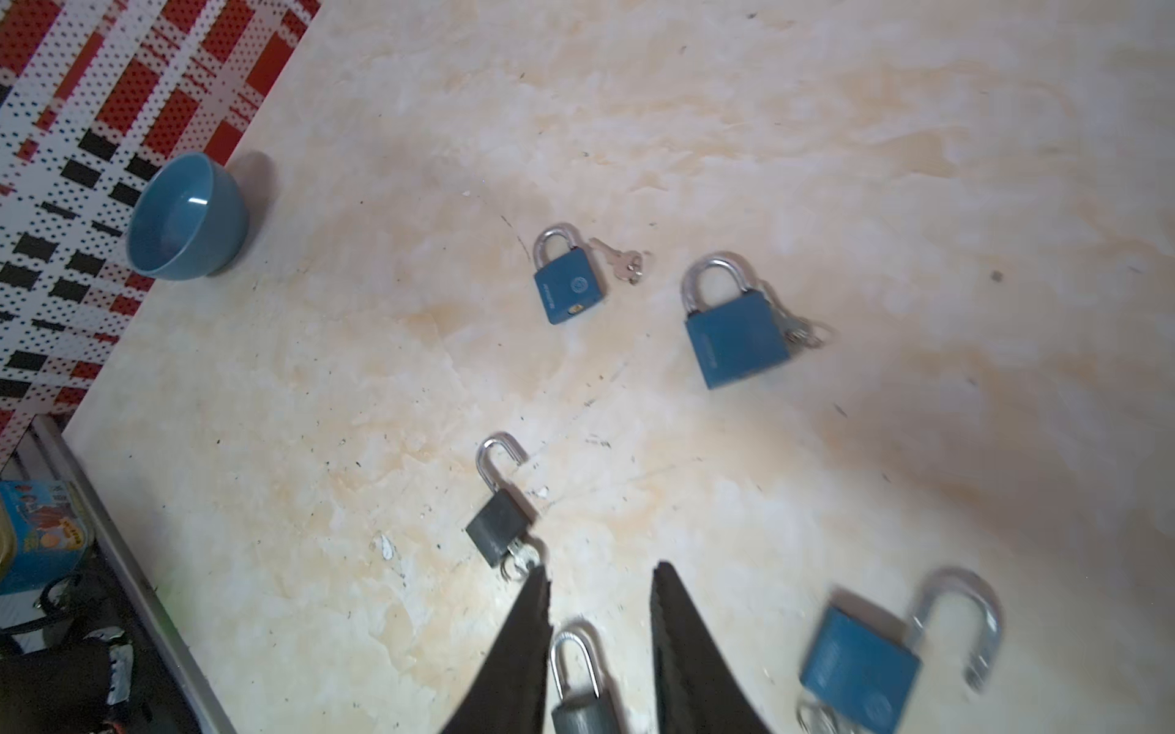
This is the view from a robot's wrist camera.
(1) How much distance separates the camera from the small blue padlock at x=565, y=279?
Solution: 10.3 inches.
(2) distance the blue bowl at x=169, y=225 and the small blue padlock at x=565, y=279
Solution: 17.0 inches.
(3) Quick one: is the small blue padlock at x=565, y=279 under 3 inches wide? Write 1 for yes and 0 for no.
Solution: 1
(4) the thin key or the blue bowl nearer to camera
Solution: The thin key.
